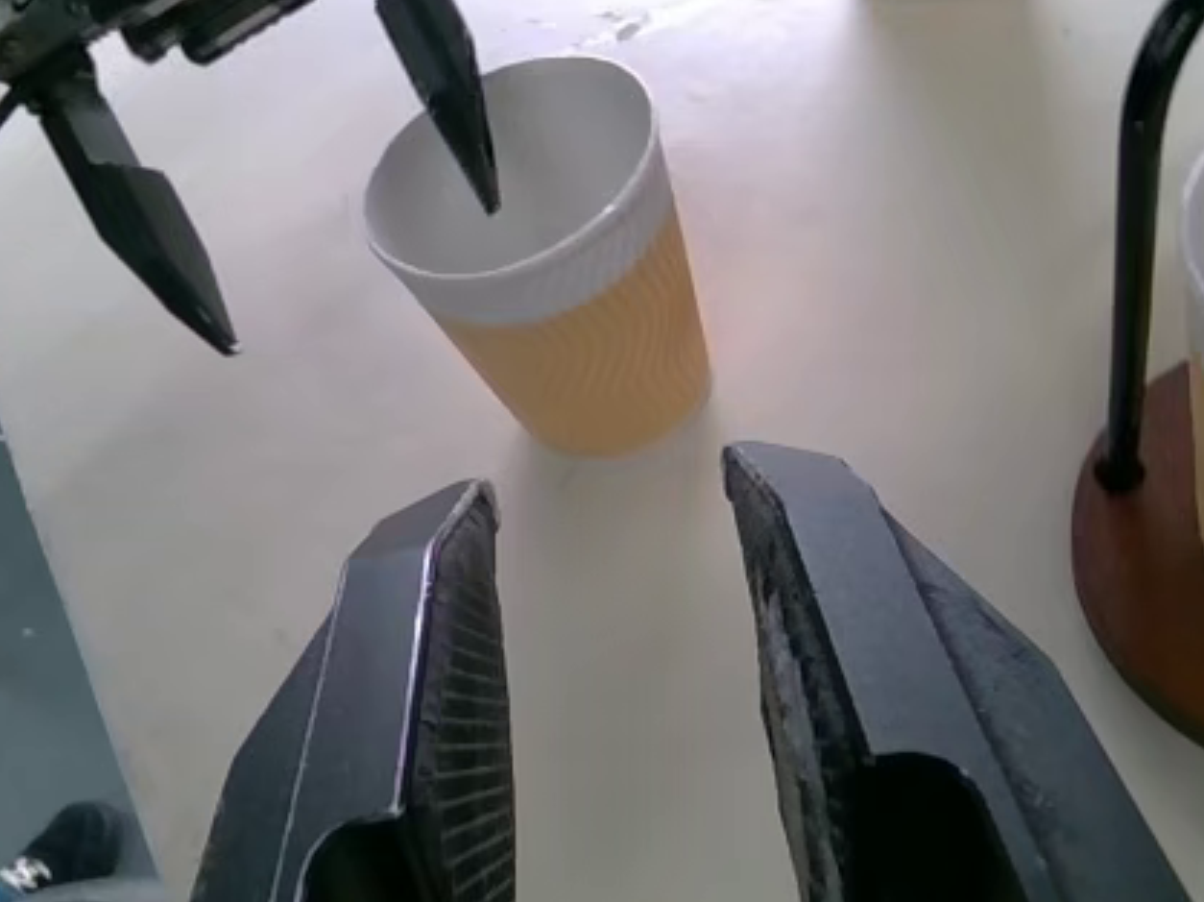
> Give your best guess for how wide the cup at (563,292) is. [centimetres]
6.6
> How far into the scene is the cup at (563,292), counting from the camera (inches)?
10.0
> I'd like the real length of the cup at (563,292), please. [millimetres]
98
